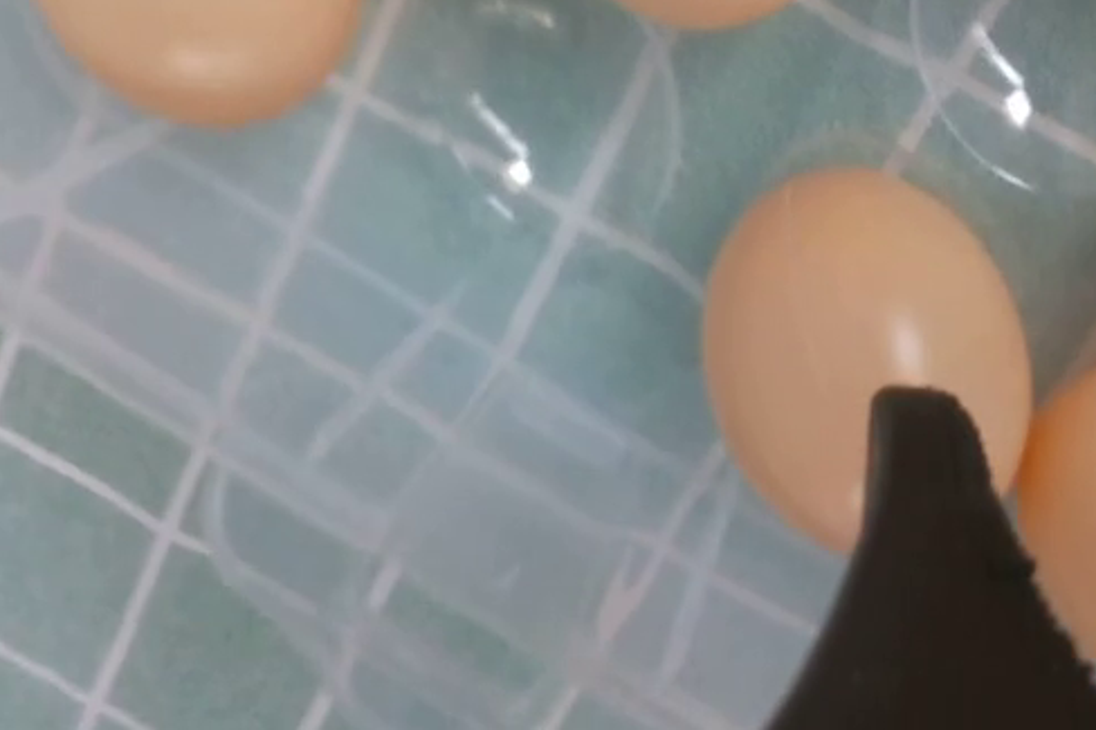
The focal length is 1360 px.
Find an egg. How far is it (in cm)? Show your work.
Pixel: (847, 317)
Edges: (711, 390), (1007, 277)
Apparent span = sqrt((1007 - 711)**2 + (390 - 277)**2) = 317 px
Physical span ~ 4.1 cm
Distance = focal length * physical span / apparent span = 1360 * 4.1 / 317 = 17.6 cm
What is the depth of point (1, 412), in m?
0.25
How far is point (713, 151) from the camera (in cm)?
19.8
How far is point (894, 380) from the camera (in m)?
0.16
